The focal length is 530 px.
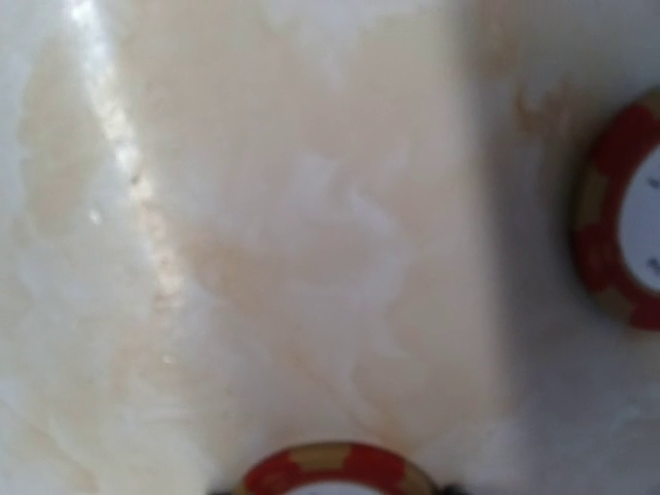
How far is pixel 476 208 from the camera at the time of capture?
0.074 metres

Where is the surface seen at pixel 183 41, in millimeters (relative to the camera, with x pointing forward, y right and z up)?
(66, -19, 27)

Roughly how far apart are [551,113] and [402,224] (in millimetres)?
26

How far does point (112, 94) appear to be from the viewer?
6.8 cm

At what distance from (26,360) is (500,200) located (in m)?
0.082

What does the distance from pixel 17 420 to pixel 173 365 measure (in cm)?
3.6

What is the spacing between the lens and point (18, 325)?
0.080 m

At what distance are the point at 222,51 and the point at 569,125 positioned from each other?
0.049 m

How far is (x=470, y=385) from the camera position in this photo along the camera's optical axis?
0.084 meters

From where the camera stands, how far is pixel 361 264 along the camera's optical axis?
0.251ft

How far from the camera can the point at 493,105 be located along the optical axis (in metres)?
0.069

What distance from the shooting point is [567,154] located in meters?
0.071

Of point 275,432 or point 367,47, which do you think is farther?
point 275,432

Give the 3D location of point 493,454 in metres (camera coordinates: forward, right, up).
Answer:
(0.089, 0.030, -0.037)

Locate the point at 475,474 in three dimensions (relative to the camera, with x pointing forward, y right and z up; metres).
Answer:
(0.090, 0.028, -0.042)

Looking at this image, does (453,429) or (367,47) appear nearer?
(367,47)

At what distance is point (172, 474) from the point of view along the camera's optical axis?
0.090m

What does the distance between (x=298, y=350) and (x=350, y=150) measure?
32 millimetres

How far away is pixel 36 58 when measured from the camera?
66mm

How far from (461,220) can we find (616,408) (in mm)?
48
